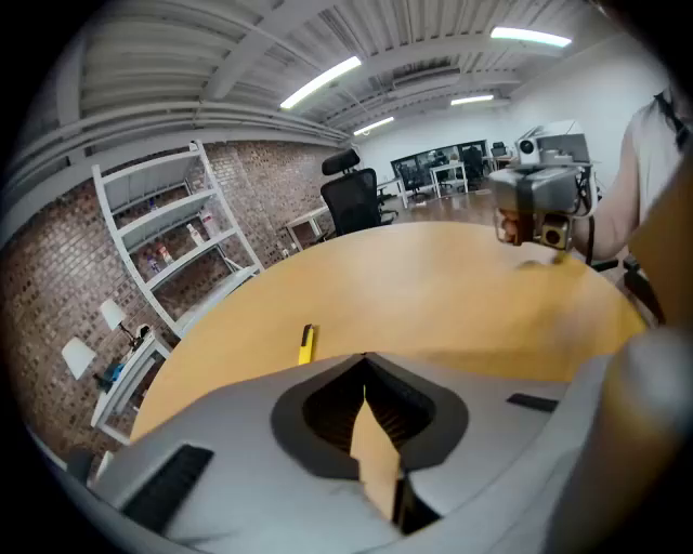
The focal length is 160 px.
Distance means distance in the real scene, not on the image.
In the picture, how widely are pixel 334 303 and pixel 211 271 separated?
201.5 cm

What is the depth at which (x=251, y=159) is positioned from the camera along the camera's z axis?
1.984 m

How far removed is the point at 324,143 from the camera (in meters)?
3.600

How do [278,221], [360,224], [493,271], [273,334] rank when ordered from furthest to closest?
[278,221] > [360,224] > [273,334] > [493,271]

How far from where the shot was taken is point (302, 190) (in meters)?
3.054

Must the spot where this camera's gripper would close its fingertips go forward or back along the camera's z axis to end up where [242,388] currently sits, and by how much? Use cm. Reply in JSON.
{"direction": "back", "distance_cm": 5.2}

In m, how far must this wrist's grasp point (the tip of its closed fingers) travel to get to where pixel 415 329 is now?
0.090

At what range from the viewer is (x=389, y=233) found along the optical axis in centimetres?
46.2

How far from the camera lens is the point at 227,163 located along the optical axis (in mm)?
1640

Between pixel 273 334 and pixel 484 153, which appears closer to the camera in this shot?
pixel 273 334

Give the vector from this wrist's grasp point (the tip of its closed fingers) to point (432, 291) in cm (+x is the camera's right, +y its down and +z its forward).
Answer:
(9.4, -2.5, 10.7)

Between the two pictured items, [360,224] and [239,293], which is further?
[360,224]

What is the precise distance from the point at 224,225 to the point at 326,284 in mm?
2170

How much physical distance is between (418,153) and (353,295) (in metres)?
5.605

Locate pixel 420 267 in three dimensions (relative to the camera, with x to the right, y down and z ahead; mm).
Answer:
(105, -6, 272)

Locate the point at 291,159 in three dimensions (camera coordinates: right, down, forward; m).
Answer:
(-1.376, -2.259, 2.768)

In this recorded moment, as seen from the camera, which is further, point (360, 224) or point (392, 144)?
point (392, 144)

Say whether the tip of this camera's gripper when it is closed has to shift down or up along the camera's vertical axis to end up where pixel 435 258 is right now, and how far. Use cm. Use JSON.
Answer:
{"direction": "up", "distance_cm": 7.7}

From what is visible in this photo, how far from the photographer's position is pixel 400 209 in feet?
13.280

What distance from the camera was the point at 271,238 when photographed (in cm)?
235.5

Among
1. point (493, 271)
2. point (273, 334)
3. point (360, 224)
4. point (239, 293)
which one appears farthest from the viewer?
point (360, 224)

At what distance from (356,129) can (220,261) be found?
15.736 feet

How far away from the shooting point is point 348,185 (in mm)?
1266

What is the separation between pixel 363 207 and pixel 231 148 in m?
2.276

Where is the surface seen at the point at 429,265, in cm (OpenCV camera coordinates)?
(11.9, -1.0, 26.8)

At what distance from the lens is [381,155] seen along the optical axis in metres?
4.439

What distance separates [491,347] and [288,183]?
344.6cm
